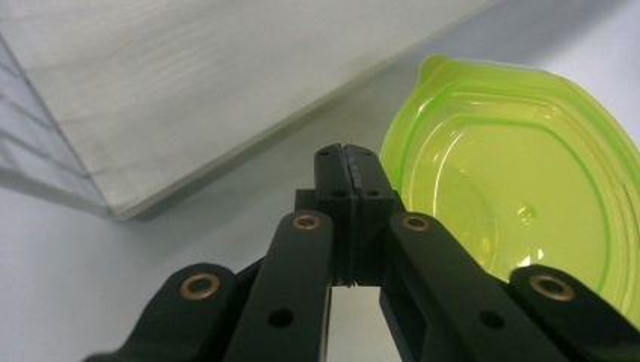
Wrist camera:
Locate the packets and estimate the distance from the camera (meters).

The camera can't see the packets from here.

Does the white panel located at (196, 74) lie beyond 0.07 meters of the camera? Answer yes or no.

Yes.

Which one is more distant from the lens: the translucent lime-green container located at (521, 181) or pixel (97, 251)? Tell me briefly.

That's the translucent lime-green container located at (521, 181).

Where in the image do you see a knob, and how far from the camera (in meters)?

There isn't a knob in this view.

